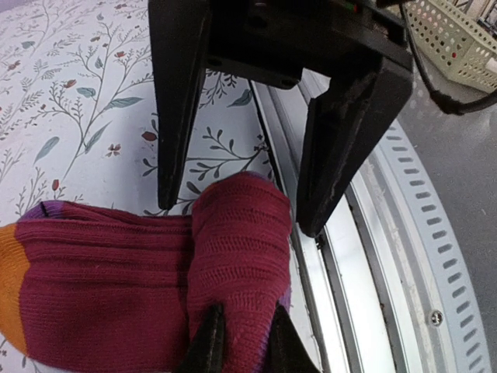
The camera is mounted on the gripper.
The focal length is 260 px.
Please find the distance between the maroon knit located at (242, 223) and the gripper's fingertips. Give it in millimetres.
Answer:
37
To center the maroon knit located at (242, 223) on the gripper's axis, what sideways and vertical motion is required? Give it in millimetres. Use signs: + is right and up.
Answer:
(-2, 33)
